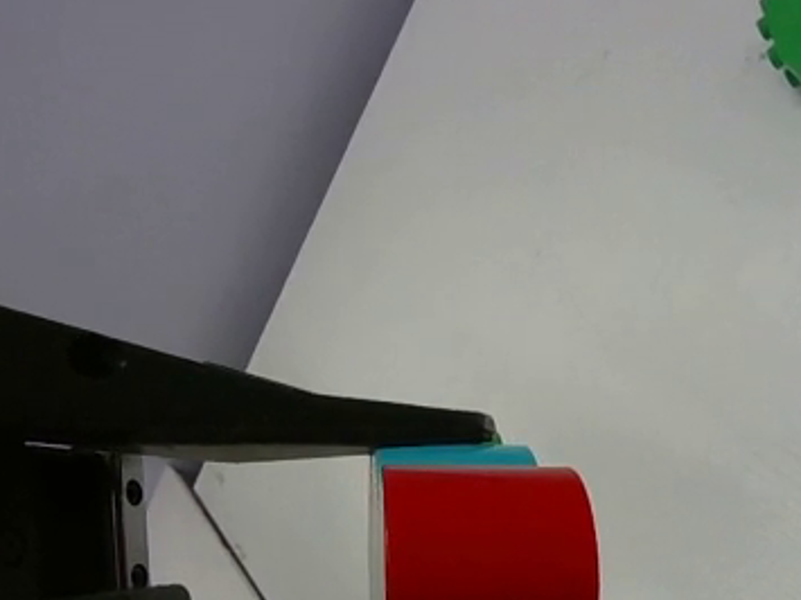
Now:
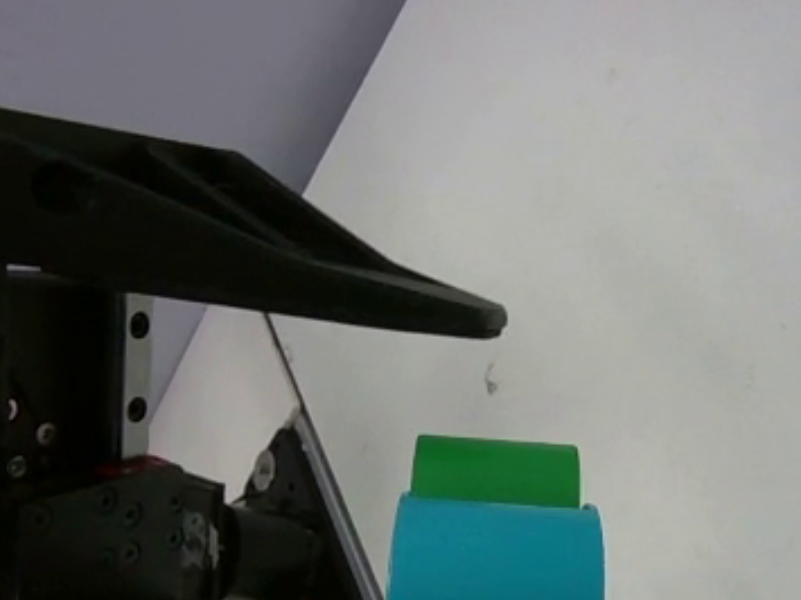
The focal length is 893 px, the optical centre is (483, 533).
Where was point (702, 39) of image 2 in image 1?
[621, 215]
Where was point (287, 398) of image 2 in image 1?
[247, 596]
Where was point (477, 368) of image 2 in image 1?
hidden
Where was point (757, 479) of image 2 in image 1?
[764, 598]
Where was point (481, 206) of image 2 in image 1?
[428, 385]
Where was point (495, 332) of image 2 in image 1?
moved
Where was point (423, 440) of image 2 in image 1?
moved
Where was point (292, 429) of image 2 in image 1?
out of view
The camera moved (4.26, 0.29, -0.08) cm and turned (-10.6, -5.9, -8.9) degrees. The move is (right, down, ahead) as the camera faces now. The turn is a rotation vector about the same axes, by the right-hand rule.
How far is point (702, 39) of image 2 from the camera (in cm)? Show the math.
Same point in image 1: (621, 215)
Lens distortion: small
Corrected for the turn = (621, 215) rotated by (10.6, 5.9, 8.9) degrees = (801, 39)
Disparity in x = 801 - 702 = 99 px
Pixels from centre = 801 - 483 = 318 px
Depth = (focal length · move right - pixels from centre · move ahead) / disparity = (893 · 4.26 - 318 · (-0.08)) / 99 = (3804.18 - (-25.44)) / 99 = 3829.62 / 99 = 38.7 cm
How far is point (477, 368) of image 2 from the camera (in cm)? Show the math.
Same point in image 1: hidden, so can't triangulate
Estimated depth ≈ 48.4 cm
